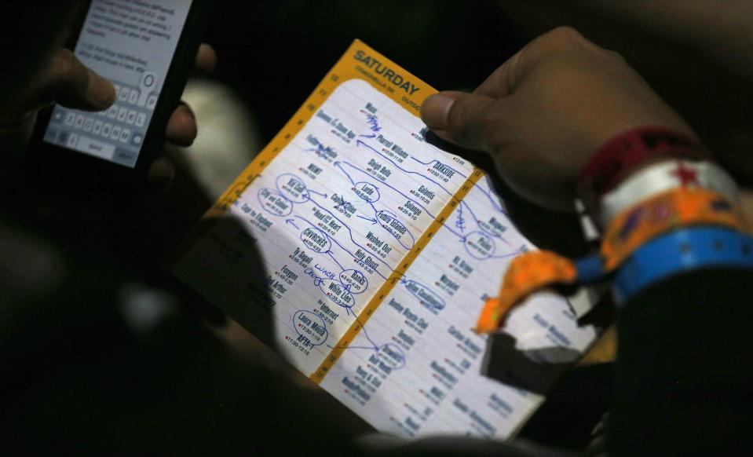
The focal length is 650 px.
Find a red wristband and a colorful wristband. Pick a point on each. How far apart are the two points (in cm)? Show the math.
Red wristband: at (634, 155), depth ≈ 27.6 cm
Colorful wristband: at (612, 246), depth ≈ 27.5 cm
Difference across the image ≈ 4.0 cm
Depth difference = 27.6 − 27.5 = 0.1 cm
Distance = √(difference across the image² + depth difference²) = √(4.0² + 0.1²) = 4.0 cm
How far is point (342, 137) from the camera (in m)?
0.380
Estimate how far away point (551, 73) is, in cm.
31.3
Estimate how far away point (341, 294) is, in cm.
36.9
